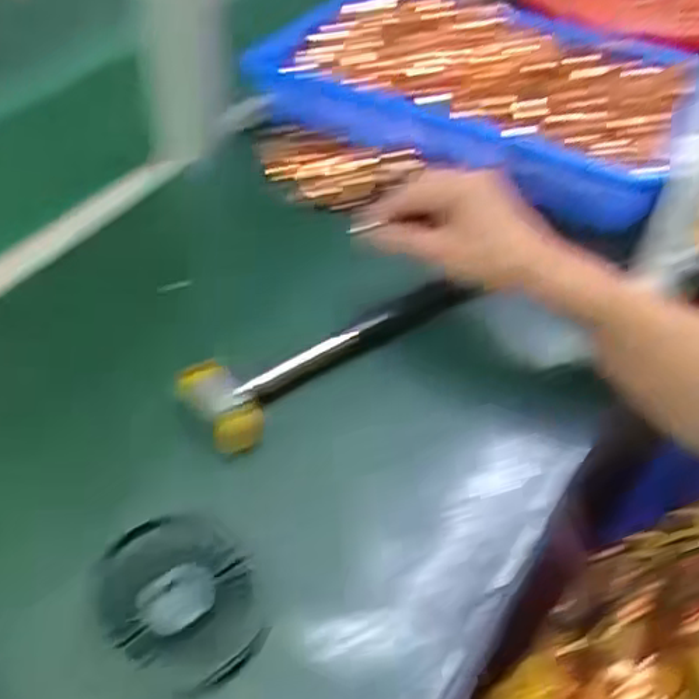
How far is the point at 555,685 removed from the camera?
309mm

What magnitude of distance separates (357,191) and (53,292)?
25.2cm

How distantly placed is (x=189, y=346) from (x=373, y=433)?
16.4cm

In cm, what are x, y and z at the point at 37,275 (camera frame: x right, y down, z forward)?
(-22.1, -5.2, 57.5)

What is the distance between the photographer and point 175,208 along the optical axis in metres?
0.655

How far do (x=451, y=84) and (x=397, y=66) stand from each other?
5.5 cm

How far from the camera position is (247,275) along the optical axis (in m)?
0.632

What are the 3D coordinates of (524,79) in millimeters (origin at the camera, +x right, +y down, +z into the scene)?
(168, -259, 777)

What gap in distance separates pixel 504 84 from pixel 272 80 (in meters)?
0.220

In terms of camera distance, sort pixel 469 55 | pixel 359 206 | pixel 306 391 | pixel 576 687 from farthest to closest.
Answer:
pixel 469 55 → pixel 359 206 → pixel 306 391 → pixel 576 687

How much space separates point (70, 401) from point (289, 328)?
0.561ft

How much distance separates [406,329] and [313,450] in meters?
0.104

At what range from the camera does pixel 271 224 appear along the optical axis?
0.656 metres

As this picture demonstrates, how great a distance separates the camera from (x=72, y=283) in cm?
58.7

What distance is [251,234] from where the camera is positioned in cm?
64.6

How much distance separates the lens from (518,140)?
26.88 inches

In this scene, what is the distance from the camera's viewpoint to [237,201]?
25.98 inches

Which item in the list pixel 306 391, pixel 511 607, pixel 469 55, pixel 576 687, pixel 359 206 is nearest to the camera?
pixel 576 687

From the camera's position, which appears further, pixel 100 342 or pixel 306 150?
pixel 306 150

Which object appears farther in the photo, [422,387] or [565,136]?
[565,136]

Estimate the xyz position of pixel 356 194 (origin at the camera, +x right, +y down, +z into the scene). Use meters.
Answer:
(0.006, -0.128, 0.667)

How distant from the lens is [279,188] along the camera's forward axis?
67.7cm

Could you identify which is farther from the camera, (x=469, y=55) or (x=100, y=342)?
(x=469, y=55)
